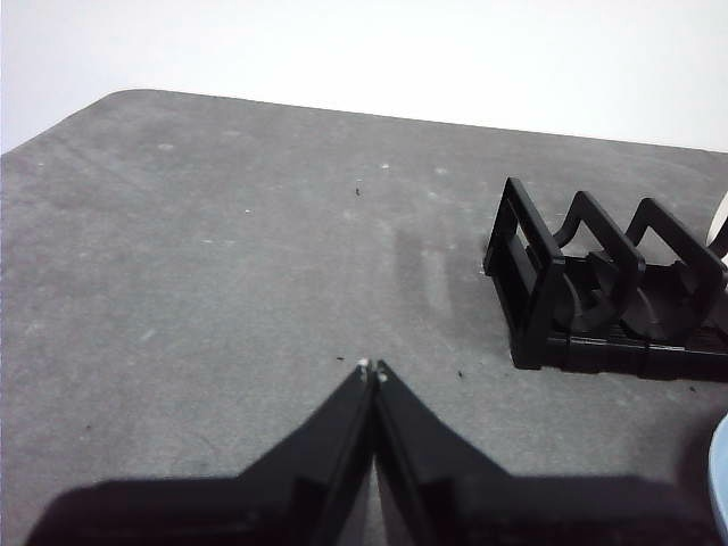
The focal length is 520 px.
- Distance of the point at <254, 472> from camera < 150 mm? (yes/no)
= yes
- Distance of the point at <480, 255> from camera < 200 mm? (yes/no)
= no
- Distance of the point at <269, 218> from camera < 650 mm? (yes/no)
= yes
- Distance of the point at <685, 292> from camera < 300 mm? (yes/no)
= no
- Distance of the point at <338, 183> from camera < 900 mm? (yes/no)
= yes
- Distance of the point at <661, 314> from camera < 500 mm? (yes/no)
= yes
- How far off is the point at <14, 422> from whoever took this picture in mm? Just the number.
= 248
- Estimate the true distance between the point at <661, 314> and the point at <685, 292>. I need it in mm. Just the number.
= 61
